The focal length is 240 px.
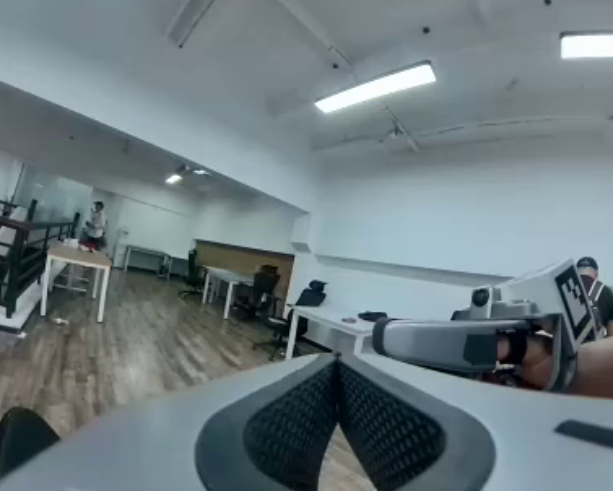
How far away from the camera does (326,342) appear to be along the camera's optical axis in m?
3.660

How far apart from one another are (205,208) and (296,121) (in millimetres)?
4045

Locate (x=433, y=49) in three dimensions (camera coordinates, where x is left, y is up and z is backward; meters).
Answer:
(-1.136, 1.839, -1.719)

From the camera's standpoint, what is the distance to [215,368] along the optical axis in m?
2.433

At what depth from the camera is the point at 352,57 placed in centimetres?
215.6

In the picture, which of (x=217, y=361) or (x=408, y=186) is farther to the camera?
(x=408, y=186)

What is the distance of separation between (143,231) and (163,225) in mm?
530

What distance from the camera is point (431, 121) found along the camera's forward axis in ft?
8.723

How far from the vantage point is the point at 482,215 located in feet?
7.972

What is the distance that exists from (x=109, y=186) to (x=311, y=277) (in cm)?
538.2

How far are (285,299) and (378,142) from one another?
301.7 centimetres

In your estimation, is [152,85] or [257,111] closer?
[152,85]

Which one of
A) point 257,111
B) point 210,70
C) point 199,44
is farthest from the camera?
point 257,111

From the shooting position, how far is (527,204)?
208.2 centimetres

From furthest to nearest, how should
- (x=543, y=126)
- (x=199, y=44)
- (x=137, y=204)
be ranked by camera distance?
(x=137, y=204)
(x=199, y=44)
(x=543, y=126)

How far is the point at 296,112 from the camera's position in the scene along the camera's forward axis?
3250mm

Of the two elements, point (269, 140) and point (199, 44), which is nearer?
point (199, 44)

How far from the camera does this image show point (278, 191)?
358.3 centimetres

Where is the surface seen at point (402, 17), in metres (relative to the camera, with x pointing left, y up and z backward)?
(-0.790, 2.025, -1.569)

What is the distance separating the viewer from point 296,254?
4365 mm

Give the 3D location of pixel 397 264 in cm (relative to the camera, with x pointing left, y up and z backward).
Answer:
(-117.8, -24.9, -304.0)

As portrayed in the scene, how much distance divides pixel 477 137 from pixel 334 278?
282.5 cm

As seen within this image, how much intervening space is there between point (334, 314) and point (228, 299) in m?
2.499
